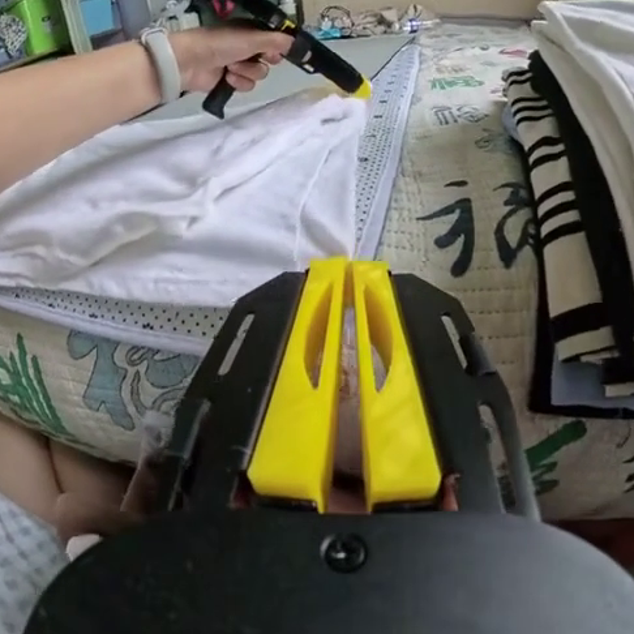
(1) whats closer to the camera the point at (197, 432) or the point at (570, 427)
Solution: The point at (197, 432)
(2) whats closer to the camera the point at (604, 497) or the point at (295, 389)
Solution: The point at (295, 389)
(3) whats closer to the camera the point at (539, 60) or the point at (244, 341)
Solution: The point at (244, 341)
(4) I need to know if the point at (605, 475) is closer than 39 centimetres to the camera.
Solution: Yes
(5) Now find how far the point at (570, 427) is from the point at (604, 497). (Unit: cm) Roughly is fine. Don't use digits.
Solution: Ten centimetres
